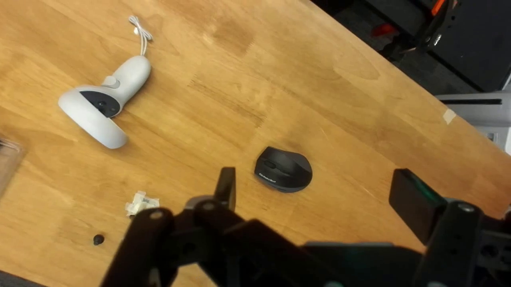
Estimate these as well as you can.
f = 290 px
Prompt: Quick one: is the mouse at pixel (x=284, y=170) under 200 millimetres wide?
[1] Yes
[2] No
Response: [1]

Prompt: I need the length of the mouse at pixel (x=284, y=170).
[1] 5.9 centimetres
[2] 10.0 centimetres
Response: [2]

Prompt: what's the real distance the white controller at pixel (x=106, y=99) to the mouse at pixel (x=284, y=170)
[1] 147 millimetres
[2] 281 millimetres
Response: [2]

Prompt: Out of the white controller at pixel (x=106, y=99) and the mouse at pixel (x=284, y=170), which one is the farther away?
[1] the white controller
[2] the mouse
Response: [2]

